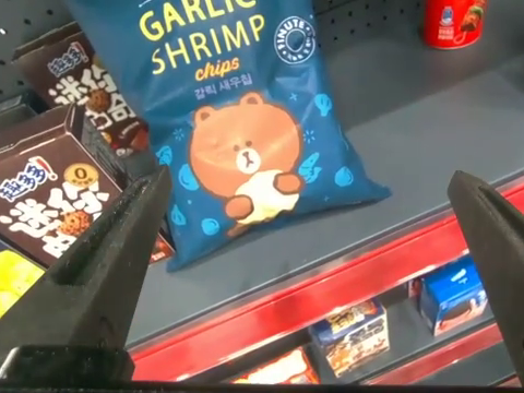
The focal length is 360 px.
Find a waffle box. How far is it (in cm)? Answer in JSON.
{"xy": [350, 334], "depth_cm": 52.5}
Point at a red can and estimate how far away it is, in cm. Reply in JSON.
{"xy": [454, 32], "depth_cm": 41.4}
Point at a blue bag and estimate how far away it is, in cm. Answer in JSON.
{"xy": [212, 61], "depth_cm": 27.1}
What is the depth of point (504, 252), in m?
0.094
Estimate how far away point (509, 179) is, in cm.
30.3
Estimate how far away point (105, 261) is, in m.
0.084
